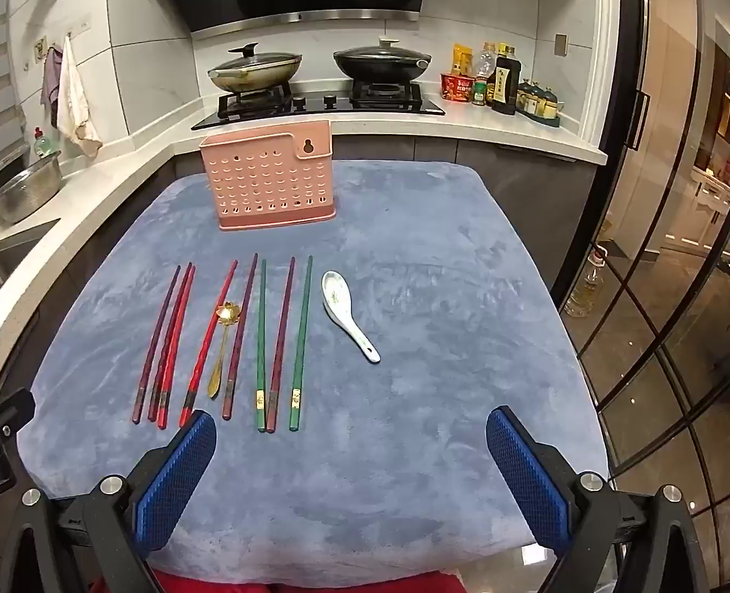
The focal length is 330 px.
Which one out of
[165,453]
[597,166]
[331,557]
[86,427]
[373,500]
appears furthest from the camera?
[597,166]

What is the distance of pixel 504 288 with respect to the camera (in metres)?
0.397

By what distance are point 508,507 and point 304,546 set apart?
161 millimetres

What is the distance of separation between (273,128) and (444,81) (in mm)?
944

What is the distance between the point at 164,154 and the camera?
726 mm

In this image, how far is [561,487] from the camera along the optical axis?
0.064 metres

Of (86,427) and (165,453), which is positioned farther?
(86,427)

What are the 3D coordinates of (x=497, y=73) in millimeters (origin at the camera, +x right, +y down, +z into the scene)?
(477, -802, 934)

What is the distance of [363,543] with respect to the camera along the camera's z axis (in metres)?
0.196

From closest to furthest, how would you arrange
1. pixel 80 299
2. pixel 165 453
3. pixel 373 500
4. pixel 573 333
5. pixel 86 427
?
pixel 165 453 < pixel 373 500 < pixel 86 427 < pixel 80 299 < pixel 573 333

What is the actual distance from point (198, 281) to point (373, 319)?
237mm

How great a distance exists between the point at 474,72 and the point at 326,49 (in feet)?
1.960

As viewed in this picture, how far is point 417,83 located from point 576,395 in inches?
51.59

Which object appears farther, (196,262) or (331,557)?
(196,262)

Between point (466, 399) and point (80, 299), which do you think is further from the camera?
point (80, 299)

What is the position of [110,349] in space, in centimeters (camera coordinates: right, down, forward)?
(-31.1, 5.9, 31.9)

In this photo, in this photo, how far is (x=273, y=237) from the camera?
472 millimetres

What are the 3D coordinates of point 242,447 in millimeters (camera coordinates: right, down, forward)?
(-104, 128, 250)

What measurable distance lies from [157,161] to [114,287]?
479 millimetres

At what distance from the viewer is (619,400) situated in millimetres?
1098

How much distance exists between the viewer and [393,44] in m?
1.064

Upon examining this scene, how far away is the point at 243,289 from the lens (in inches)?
15.42

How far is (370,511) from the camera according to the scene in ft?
0.705
